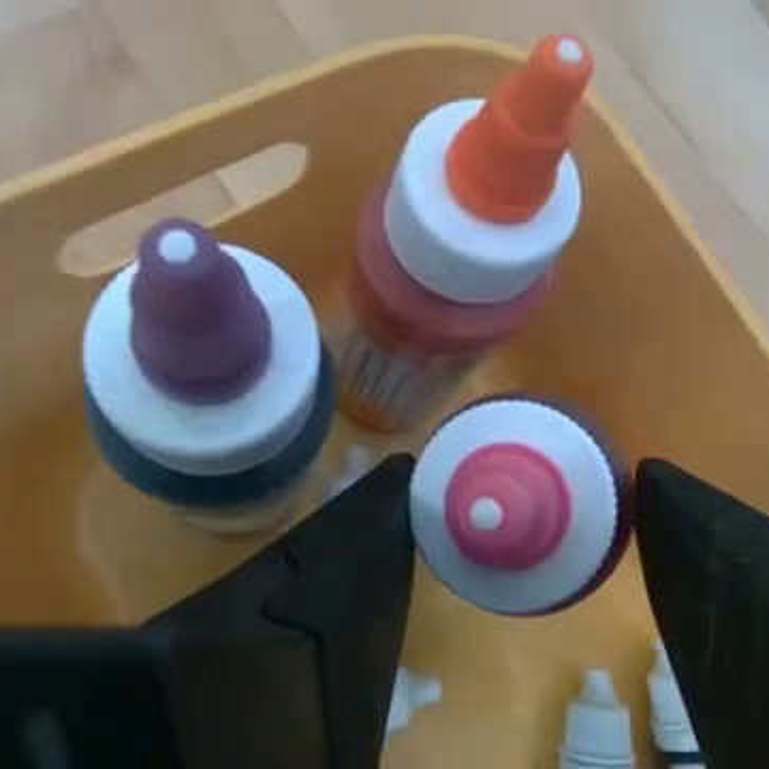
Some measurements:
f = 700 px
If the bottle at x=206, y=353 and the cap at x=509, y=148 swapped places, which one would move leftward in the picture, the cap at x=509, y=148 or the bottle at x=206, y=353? the cap
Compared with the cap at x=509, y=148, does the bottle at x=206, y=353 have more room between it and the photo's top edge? yes
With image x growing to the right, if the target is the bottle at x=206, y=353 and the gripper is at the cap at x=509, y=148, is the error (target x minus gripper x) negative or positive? negative
